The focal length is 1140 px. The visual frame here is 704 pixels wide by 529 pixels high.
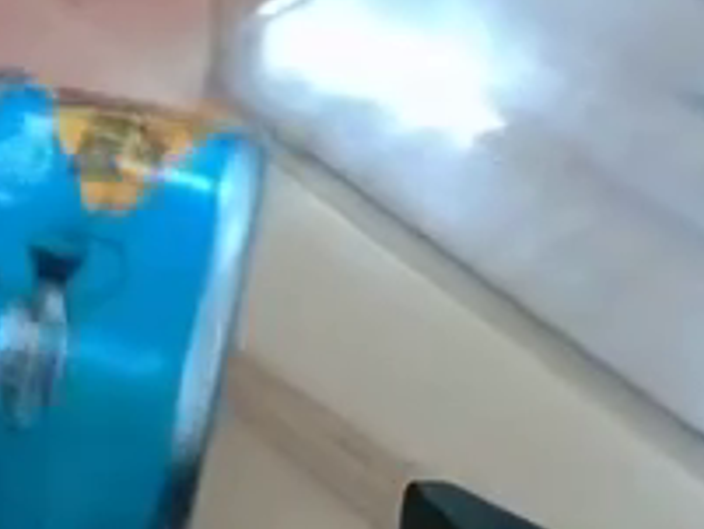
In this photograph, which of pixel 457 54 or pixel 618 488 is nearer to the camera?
pixel 618 488

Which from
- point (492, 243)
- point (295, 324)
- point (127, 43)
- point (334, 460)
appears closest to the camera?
point (334, 460)

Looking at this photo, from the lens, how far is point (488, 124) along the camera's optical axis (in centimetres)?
27.6

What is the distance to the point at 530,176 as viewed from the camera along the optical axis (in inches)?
10.43

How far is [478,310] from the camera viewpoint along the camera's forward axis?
233 mm

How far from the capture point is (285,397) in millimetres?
208

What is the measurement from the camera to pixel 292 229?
239mm

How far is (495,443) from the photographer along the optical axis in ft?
0.69

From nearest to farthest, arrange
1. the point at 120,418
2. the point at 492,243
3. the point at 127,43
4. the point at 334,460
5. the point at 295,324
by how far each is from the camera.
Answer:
the point at 120,418, the point at 334,460, the point at 295,324, the point at 492,243, the point at 127,43

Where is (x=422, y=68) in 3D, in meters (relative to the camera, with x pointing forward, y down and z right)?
(0.287, -0.046, 0.015)

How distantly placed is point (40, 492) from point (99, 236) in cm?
2.5

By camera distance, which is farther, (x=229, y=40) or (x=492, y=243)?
(x=229, y=40)

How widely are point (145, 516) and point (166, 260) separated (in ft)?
0.08

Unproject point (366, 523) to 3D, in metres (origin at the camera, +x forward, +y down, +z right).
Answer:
(0.193, 0.043, 0.002)

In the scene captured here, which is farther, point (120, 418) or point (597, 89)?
point (597, 89)

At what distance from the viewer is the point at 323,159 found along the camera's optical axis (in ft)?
0.84

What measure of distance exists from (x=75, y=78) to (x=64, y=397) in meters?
0.17

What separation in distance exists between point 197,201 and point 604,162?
0.17 metres

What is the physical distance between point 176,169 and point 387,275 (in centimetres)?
12.1

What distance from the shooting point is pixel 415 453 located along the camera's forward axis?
20.6 cm

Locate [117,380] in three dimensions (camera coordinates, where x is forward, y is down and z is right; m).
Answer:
(0.104, 0.011, -0.021)

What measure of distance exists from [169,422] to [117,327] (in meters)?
0.01

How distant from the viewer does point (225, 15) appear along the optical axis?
0.29m
